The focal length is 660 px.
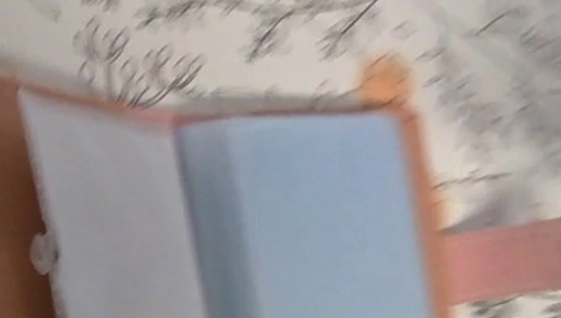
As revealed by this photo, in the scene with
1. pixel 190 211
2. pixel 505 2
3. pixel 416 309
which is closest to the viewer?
pixel 190 211

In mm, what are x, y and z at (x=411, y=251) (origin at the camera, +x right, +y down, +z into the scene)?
(37, 27, 196)

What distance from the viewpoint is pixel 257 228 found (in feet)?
0.555

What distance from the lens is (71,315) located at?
0.101 metres

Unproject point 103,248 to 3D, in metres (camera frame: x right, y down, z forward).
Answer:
(-0.032, 0.016, 0.117)

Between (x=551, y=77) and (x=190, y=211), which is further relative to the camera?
(x=551, y=77)

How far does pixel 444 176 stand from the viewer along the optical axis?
220 millimetres

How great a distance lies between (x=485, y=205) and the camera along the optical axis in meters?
0.227

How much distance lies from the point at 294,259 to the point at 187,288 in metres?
0.033

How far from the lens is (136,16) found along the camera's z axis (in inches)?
6.84

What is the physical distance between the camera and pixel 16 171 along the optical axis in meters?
0.110

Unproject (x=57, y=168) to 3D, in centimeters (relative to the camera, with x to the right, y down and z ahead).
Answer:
(-3.8, 0.2, 10.9)

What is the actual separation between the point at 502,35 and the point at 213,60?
0.371 feet

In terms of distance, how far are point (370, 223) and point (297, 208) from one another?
0.025m

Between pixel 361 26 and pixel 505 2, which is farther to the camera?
pixel 505 2

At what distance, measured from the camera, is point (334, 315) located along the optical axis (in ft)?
0.569

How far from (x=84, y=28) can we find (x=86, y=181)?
0.202 ft

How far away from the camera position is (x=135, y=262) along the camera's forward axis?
0.128 metres

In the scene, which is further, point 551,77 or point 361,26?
point 551,77

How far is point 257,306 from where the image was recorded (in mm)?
164

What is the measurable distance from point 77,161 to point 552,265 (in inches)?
5.99

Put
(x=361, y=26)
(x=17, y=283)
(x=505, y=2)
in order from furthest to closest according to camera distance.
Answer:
(x=505, y=2)
(x=361, y=26)
(x=17, y=283)
